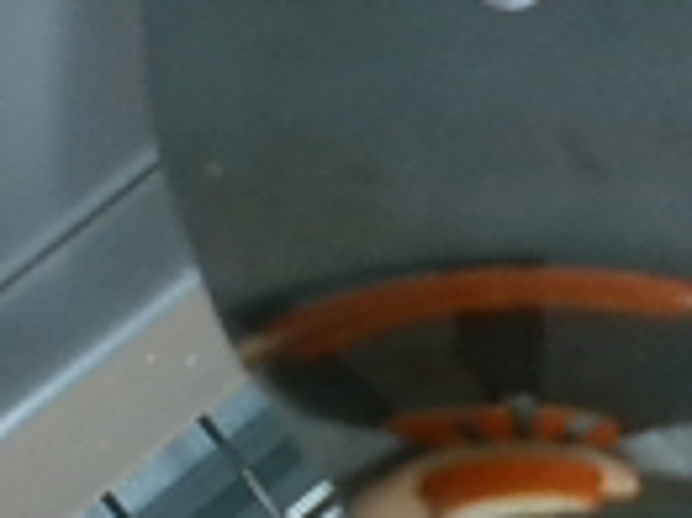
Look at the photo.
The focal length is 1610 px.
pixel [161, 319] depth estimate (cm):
12.9
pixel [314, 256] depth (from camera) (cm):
10.1
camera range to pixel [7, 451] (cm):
12.9
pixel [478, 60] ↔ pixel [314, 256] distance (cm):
1.6
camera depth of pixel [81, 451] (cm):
13.7
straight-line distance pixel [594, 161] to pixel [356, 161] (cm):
1.5
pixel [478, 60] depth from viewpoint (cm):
10.2
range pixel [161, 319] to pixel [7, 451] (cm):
1.6
